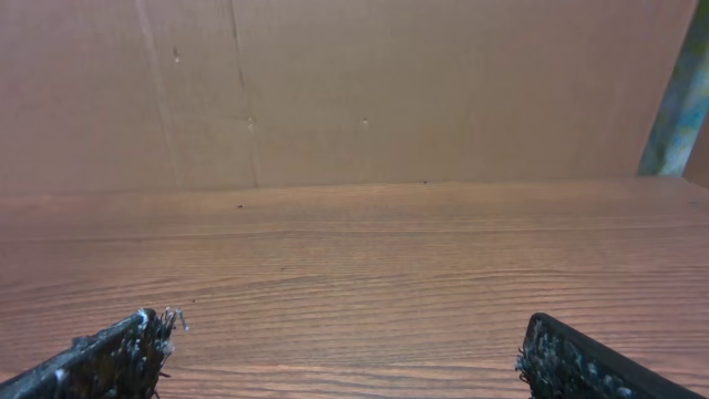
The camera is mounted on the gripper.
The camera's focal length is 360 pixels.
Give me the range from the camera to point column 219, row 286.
roughly 39.9 centimeters
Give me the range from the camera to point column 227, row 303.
roughly 37.4 centimeters
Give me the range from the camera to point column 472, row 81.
roughly 56.4 centimeters
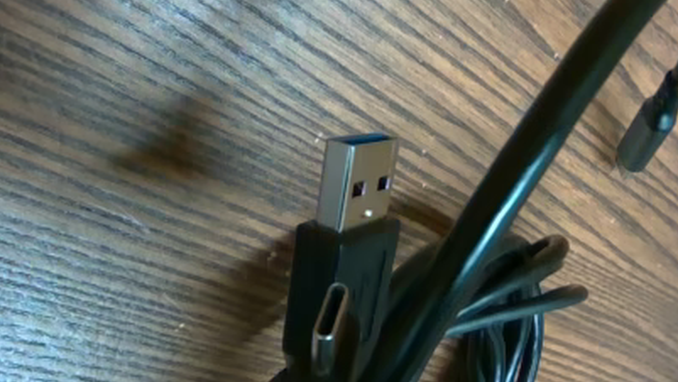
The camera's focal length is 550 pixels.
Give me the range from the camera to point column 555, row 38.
roughly 14.9 centimeters
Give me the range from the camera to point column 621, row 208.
roughly 18.7 centimeters
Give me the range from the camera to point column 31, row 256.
roughly 10.9 centimeters
